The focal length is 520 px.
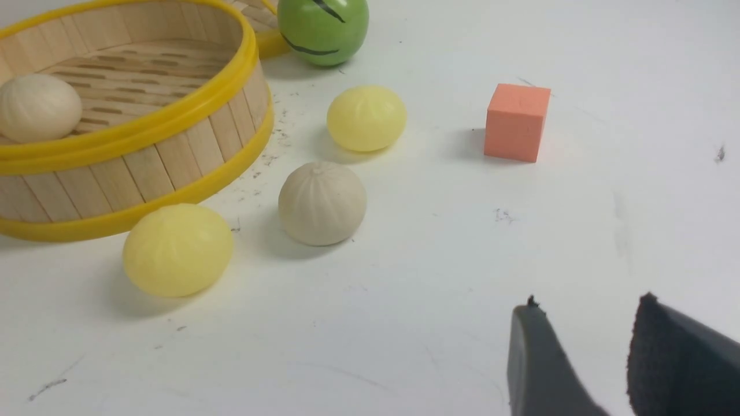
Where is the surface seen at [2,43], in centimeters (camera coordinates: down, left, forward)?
(-13.4, 29.0, 40.1)

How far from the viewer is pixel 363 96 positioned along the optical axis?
347mm

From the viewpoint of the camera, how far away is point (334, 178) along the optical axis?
29.2 centimetres

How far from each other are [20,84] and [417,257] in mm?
285

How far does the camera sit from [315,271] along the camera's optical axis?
0.962 feet

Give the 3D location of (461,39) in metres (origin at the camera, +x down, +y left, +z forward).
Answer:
(-0.162, -0.073, 0.477)

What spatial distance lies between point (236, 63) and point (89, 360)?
193 millimetres

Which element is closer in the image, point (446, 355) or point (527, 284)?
point (446, 355)

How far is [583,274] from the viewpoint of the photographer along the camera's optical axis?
0.278 m

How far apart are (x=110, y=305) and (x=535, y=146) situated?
26.8 centimetres

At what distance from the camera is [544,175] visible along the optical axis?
1.101 ft

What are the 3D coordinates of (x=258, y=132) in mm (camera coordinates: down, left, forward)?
(-60, 86, 369)

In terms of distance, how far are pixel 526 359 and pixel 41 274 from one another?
1.025ft

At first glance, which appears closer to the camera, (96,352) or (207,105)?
(96,352)

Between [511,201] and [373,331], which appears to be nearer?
[373,331]

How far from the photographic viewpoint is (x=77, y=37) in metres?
0.437

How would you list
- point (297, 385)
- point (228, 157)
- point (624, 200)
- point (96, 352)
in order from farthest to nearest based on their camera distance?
1. point (228, 157)
2. point (624, 200)
3. point (96, 352)
4. point (297, 385)

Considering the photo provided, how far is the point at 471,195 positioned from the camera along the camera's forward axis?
1.077 ft

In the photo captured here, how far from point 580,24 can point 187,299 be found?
0.408 meters

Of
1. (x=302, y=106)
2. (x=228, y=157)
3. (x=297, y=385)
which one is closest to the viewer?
(x=297, y=385)

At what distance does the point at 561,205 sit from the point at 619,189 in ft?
0.128

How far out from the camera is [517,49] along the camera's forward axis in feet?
1.491

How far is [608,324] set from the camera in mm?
256
